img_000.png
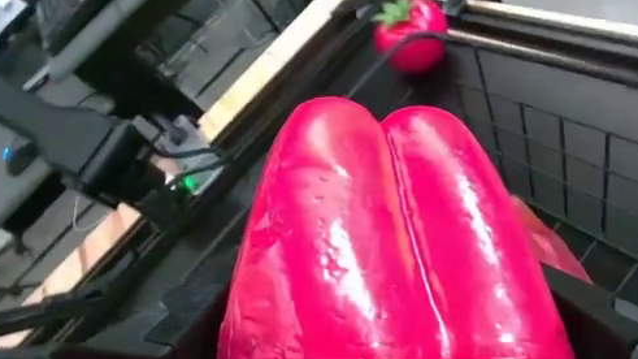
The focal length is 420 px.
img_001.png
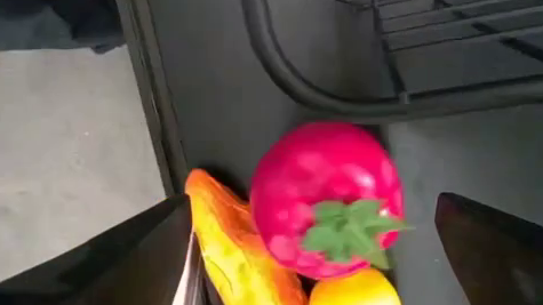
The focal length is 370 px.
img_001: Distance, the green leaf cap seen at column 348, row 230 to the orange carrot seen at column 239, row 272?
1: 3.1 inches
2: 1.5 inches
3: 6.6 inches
1
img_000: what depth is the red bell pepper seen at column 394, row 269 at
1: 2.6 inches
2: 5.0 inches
1
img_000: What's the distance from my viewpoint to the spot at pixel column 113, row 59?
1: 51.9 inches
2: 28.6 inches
2
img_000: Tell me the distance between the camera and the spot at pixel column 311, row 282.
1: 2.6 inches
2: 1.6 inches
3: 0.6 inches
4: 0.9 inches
1
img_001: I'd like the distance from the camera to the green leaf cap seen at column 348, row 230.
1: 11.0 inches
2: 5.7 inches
2
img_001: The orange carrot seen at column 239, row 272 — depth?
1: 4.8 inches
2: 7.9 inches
2
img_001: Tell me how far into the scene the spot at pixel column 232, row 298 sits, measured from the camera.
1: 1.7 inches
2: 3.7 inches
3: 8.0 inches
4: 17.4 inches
3
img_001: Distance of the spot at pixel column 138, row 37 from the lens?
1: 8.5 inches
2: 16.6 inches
1
